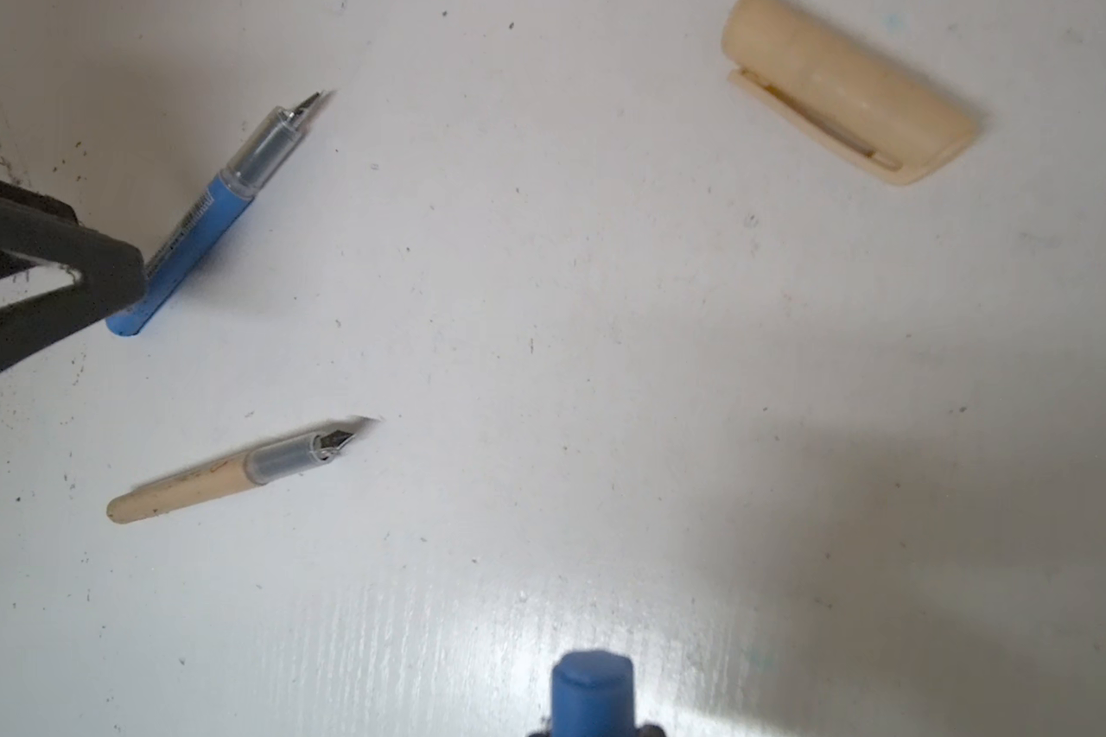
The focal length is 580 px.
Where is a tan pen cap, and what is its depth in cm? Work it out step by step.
Position in the image: (848, 97)
Endpoints: (726, 26), (950, 158)
Size in the image = sqrt((950 - 726)^2 + (158 - 26)^2) = 260 px
Physical size ≈ 5.6 cm
Depth = focal length * physical size / size in the image = 580 * 5.6 / 260 = 12.5 cm
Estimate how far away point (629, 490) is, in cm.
14.9
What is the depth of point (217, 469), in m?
0.194
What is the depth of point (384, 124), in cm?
18.2
